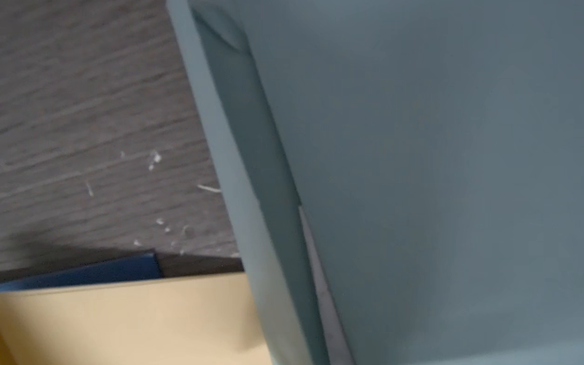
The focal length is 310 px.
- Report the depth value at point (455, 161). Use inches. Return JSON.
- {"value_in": 3.0}
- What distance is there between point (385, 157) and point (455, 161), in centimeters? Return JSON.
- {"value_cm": 1.7}
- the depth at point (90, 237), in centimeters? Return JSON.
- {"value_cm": 10.3}
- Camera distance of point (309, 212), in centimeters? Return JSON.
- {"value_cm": 8.7}
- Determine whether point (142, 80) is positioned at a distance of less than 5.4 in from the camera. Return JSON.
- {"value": true}
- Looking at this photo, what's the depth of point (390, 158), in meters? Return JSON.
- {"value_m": 0.080}
